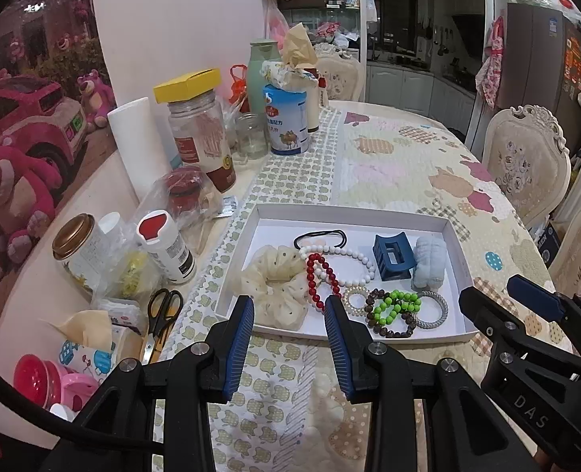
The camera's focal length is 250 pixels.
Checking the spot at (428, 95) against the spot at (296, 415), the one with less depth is the spot at (296, 415).
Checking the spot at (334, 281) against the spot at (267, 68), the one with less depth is the spot at (334, 281).
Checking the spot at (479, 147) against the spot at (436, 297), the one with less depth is the spot at (436, 297).
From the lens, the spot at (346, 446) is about 18 centimetres away.
